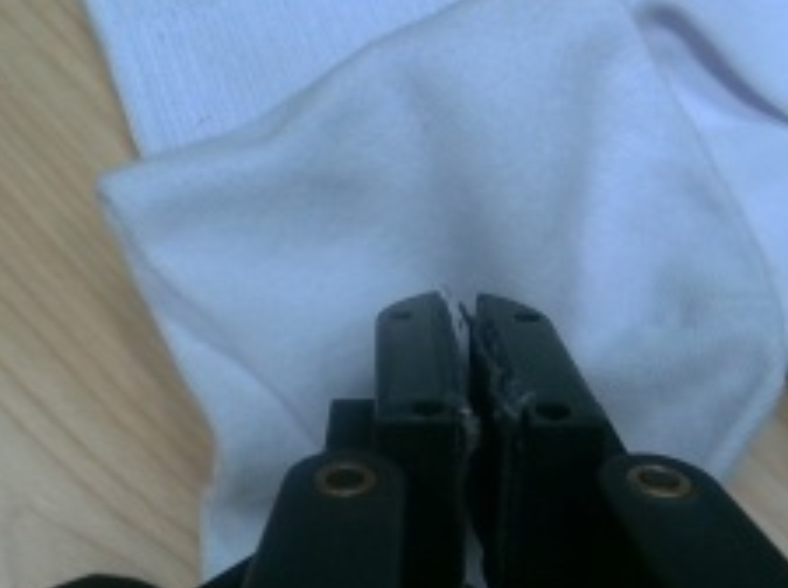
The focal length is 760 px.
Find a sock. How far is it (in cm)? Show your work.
Pixel: (481, 162)
Endpoints: (174, 350), (724, 196)
Apparent size = sqrt((724 - 174)^2 + (350 - 196)^2) = 571 px
Real size: about 7.3 cm
Distance from the camera = focal length * real size / apparent size = 760 * 7.3 / 571 = 9.7 cm
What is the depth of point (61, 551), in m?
0.106
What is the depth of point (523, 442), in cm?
7.1
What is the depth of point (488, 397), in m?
0.081
